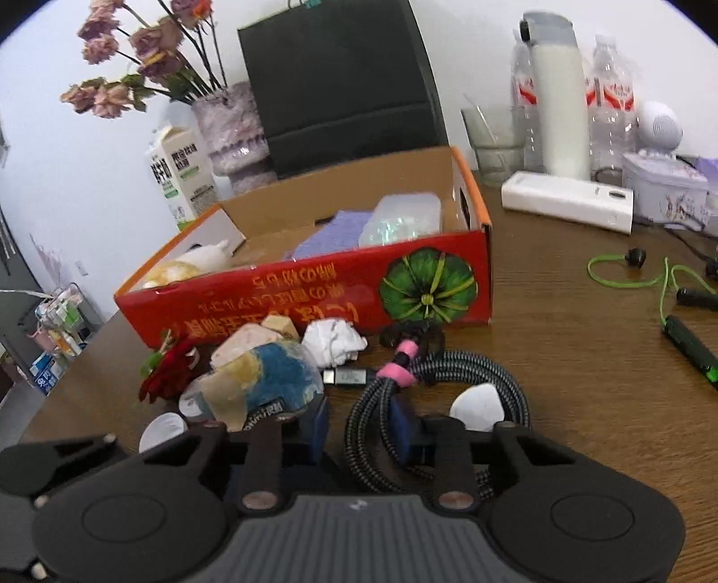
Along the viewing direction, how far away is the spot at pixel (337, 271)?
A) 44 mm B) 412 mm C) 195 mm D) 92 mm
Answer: C) 195 mm
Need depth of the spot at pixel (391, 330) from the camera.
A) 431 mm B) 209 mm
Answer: B) 209 mm
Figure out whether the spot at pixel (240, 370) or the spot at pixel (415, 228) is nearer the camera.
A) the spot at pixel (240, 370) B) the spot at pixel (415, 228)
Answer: A) the spot at pixel (240, 370)
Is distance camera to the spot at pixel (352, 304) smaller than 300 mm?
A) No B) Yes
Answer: B) Yes
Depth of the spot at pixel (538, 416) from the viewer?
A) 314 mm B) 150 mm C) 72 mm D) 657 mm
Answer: B) 150 mm
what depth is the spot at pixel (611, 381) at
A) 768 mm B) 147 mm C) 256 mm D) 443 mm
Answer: B) 147 mm
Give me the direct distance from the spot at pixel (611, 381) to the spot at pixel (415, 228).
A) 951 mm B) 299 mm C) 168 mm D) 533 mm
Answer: C) 168 mm
